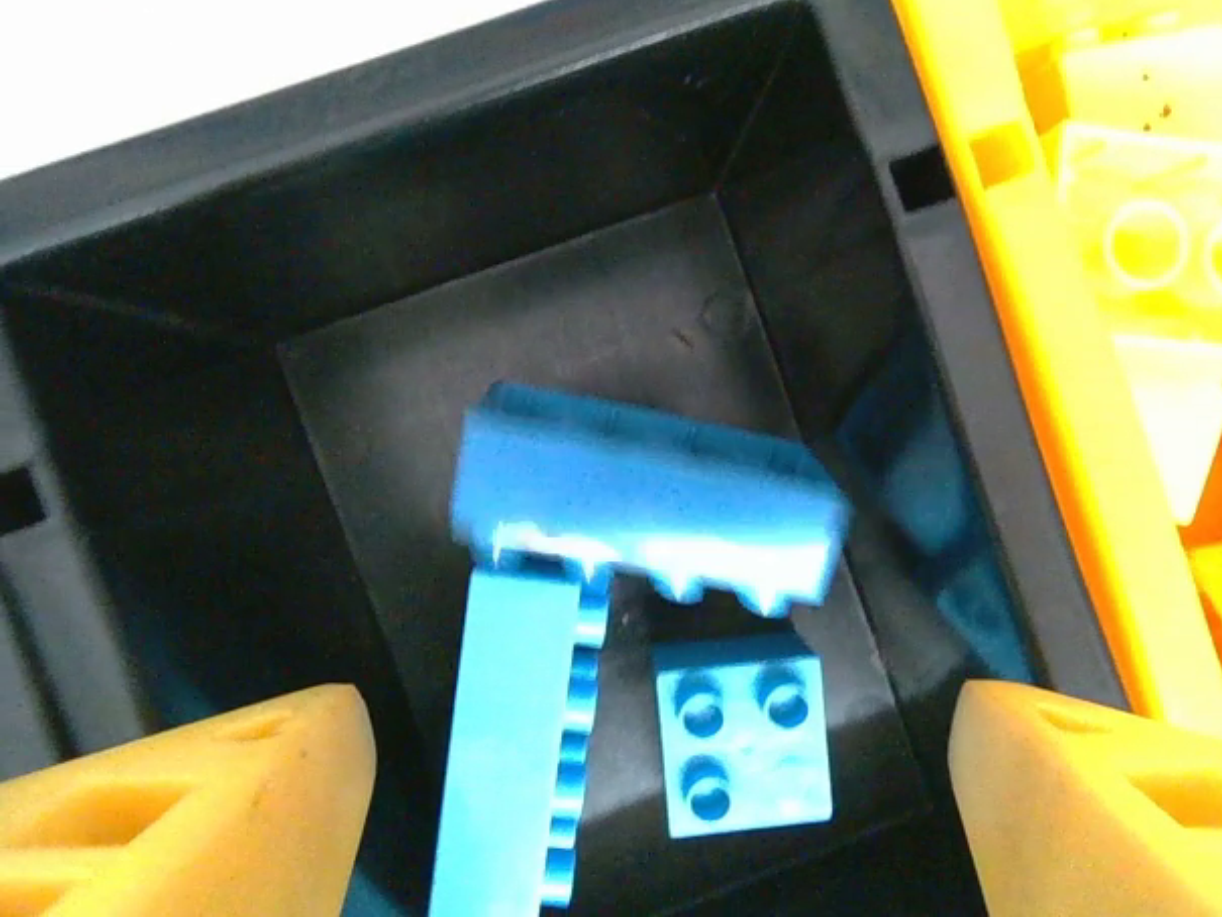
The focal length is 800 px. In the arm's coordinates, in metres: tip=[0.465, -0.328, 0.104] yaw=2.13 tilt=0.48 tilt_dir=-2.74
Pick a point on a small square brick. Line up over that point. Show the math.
Small square brick: pixel (740, 746)
Going straight down, the gripper lands at: (631, 604)
Error right in the picture ≈ 0.018 m
Error up in the picture ≈ -0.023 m
Picture right, in the arm's axes = (cos(yaw), sin(yaw)) = (cos(2.13), sin(2.13)) = (-0.531, 0.848)
Picture up, in the arm's axes = (-sin(yaw), cos(yaw)) = (-0.848, -0.531)
Move = error right × picture right + error up × picture up = 0.018 × (-0.531, 0.848) + (-0.023) × (-0.848, -0.531) = (0.010, 0.027) m
New position = tip + move = (0.465, -0.328) + (0.010, 0.027) = (0.475, -0.301) m
Distance to move = √(0.010² + 0.027²) = 0.029 m
Lined up before the move (within 0.02 m)? 0.029 ≥ 0.02, so no
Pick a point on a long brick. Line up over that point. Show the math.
Long brick: pixel (516, 756)
Going straight down, the gripper lands at: (631, 604)
Error right in the picture ≈ -0.022 m
Error up in the picture ≈ -0.019 m
Picture right, in the arm's axes = (cos(yaw), sin(yaw)) = (cos(2.13), sin(2.13)) = (-0.531, 0.848)
Picture up, in the arm's axes = (-sin(yaw), cos(yaw)) = (-0.848, -0.531)
Move = error right × picture right + error up × picture up = -0.022 × (-0.531, 0.848) + (-0.019) × (-0.848, -0.531) = (0.028, -0.009) m
New position = tip + move = (0.465, -0.328) + (0.028, -0.009) = (0.493, -0.337) m
Distance to move = √(0.028² + (-0.009)²) = 0.029 m
Lined up before the move (within 0.02 m)? 0.029 ≥ 0.02, so no
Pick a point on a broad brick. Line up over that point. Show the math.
Broad brick: pixel (647, 510)
Going straight down, the gripper lands at: (631, 604)
Error right in the picture ≈ 0.000 m
Error up in the picture ≈ 0.023 m
Picture right, in the arm's axes = (cos(yaw), sin(yaw)) = (cos(2.13), sin(2.13)) = (-0.531, 0.848)
Picture up, in the arm's axes = (-sin(yaw), cos(yaw)) = (-0.848, -0.531)
Move = error right × picture right + error up × picture up = 0.000 × (-0.531, 0.848) + 0.023 × (-0.848, -0.531) = (-0.020, -0.012) m
New position = tip + move = (0.465, -0.328) + (-0.020, -0.012) = (0.445, -0.340) m
Distance to move = √((-0.020)² + (-0.012)²) = 0.023 m
Lined up before the move (within 0.02 m)? 0.023 ≥ 0.02, so no
